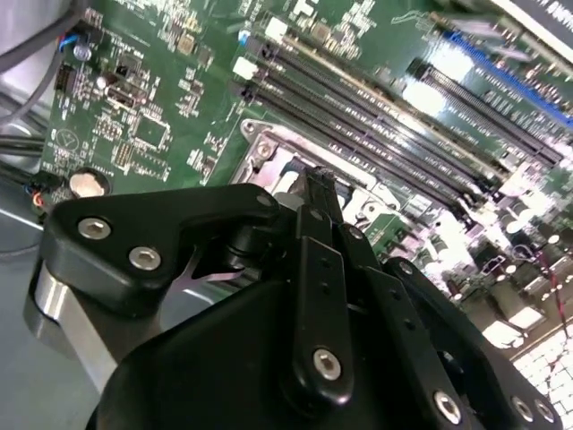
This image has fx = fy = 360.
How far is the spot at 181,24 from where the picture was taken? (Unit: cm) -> 16 centimetres, roughly.
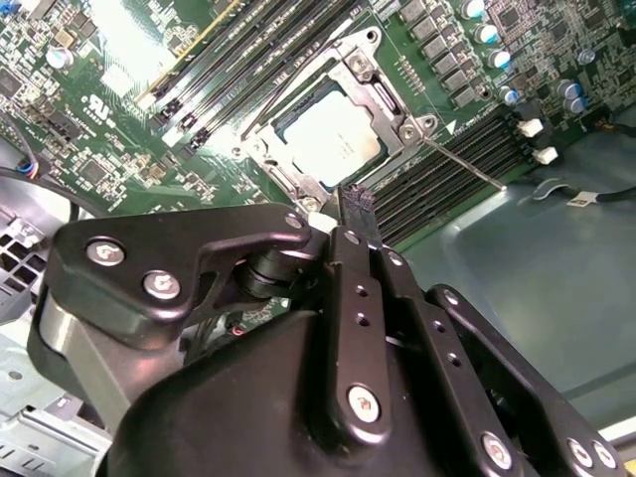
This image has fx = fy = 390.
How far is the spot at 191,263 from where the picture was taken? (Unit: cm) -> 8 centimetres, roughly.
